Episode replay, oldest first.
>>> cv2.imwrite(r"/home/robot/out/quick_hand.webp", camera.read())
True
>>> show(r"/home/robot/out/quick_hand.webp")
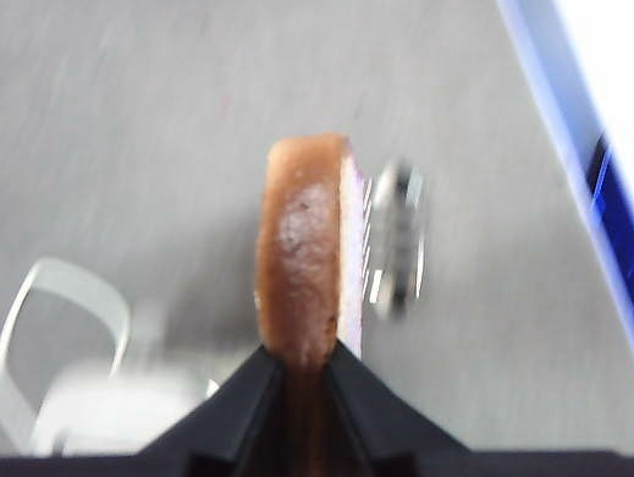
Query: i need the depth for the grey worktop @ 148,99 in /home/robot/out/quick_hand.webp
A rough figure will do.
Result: 54 cm
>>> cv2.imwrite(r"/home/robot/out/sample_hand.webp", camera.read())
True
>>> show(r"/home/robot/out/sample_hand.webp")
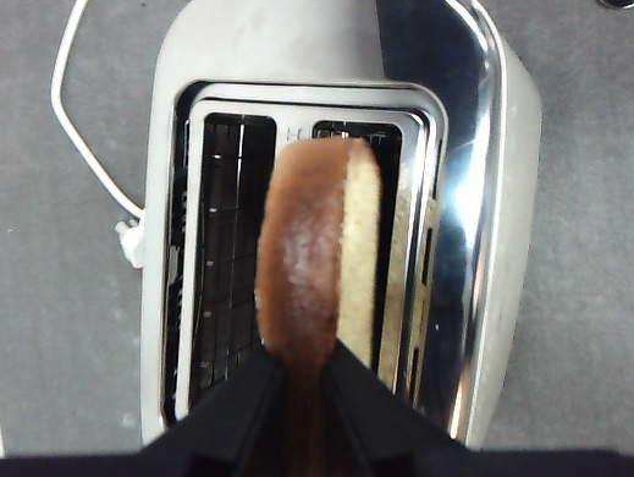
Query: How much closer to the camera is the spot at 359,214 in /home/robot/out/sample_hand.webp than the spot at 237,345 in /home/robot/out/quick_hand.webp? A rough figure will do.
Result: 33 cm
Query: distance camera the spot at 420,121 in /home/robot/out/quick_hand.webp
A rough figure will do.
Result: 43 cm
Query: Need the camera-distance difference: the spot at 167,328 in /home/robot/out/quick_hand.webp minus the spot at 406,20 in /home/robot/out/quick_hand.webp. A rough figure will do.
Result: 8 cm
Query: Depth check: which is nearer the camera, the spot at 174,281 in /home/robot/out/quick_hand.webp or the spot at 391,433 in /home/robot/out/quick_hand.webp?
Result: The spot at 391,433 in /home/robot/out/quick_hand.webp
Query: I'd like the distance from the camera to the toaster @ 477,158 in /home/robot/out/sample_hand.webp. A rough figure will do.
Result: 19 cm
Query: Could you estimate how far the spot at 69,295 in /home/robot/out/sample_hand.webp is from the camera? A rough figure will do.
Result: 55 cm
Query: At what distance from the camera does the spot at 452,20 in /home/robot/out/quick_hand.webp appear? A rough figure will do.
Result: 43 cm
